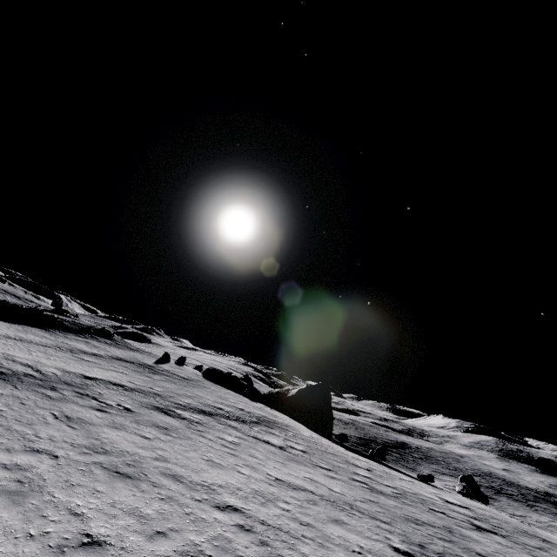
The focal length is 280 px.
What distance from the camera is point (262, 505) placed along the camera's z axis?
897 cm

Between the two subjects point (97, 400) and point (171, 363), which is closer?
point (97, 400)

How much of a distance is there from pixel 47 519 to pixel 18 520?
0.46m

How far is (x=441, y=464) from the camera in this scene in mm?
60844

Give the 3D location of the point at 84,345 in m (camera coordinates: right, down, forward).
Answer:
(-23.40, 8.15, 33.66)

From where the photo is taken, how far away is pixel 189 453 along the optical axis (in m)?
11.3

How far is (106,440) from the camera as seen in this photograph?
9.94m

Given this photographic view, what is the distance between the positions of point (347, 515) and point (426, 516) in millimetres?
5419

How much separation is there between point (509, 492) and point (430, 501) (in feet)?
195

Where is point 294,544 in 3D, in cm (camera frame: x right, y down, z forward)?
(43, 707, 740)

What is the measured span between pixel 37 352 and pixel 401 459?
211 ft

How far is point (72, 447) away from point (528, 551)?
1933 cm

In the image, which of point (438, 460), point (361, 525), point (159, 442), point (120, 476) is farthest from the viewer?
point (438, 460)

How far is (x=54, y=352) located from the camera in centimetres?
2423

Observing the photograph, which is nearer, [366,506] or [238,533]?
[238,533]

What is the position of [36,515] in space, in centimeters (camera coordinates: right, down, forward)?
(-476, 468, 549)

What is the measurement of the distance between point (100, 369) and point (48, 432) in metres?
16.1

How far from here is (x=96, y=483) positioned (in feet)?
23.6

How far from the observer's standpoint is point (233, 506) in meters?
8.34

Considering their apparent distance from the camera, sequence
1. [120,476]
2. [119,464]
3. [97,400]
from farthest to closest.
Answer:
[97,400] > [119,464] > [120,476]

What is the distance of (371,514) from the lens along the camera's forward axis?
11.1 m

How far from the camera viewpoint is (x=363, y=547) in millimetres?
8359

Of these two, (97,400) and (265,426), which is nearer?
(97,400)
